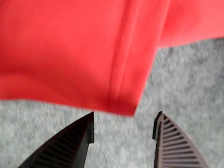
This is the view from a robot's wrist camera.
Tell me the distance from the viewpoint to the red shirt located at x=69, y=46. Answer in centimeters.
Depth: 14.6 cm.
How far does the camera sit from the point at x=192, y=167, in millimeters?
About 81 mm.
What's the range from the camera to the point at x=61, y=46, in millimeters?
Maybe 145 mm.
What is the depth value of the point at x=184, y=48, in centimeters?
The depth is 15.2 cm.
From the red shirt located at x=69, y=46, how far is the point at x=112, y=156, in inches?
4.1 in or so.
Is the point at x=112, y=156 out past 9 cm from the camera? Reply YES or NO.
YES
